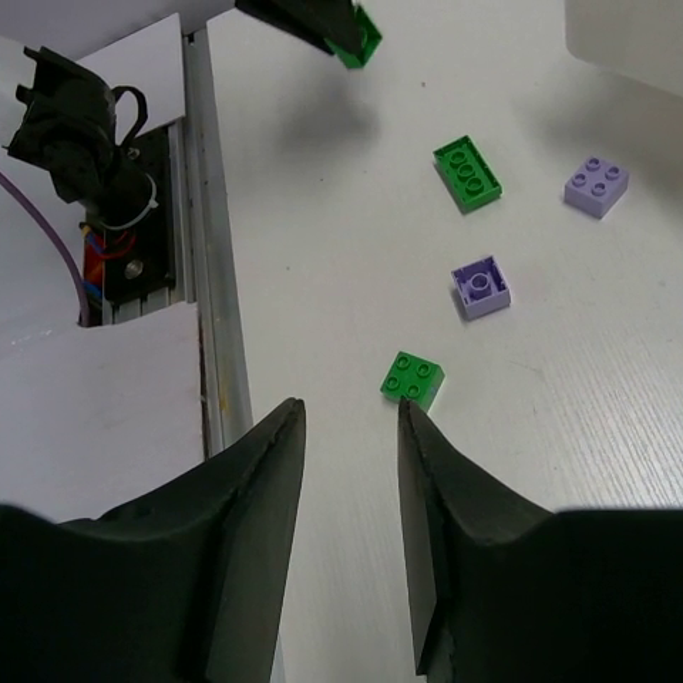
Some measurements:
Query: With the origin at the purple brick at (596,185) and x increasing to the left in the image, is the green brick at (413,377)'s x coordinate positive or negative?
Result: Positive
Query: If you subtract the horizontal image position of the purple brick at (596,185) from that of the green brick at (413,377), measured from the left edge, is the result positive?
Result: No
